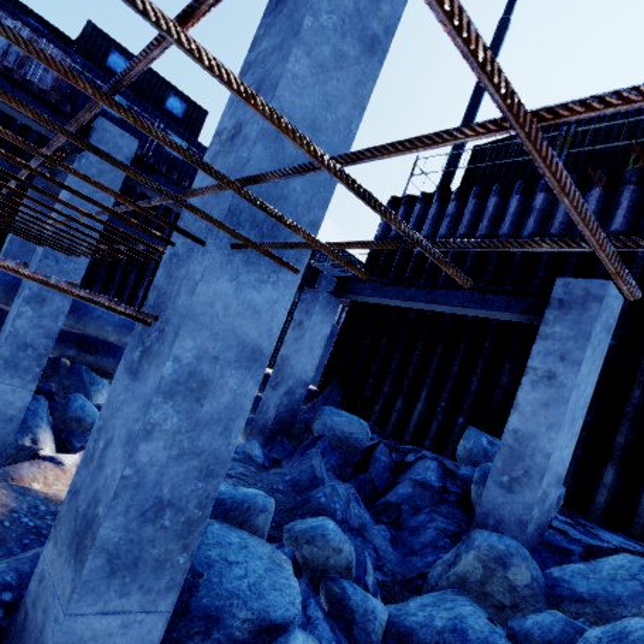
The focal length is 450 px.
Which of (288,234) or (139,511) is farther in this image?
(288,234)

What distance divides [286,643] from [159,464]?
1380mm

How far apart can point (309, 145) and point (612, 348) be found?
8337 millimetres

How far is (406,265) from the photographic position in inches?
462

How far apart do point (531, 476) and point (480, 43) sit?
591cm

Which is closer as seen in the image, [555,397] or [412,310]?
[555,397]

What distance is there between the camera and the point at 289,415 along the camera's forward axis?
9.37 m

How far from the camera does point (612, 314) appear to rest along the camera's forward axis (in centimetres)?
613

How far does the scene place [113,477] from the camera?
85.9 inches

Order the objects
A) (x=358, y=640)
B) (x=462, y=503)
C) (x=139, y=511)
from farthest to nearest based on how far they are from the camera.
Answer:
(x=462, y=503) > (x=358, y=640) > (x=139, y=511)

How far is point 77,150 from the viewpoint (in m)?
6.44

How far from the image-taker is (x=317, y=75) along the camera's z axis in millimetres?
2629

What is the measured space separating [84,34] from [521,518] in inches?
899

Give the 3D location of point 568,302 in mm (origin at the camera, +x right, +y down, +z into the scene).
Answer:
(3099, -229, 6140)

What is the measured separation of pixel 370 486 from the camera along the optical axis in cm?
761

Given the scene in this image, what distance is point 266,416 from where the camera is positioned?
30.4 feet

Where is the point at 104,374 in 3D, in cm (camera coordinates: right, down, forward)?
(-517, 125, 1019)

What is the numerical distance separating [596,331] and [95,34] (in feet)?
72.1

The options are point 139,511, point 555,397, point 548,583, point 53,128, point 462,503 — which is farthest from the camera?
point 462,503

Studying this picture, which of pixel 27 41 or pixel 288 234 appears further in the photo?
pixel 288 234

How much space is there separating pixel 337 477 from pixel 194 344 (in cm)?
603

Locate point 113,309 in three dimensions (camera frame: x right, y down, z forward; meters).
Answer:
(-1.14, -0.07, 2.38)

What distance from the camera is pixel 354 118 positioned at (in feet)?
9.35
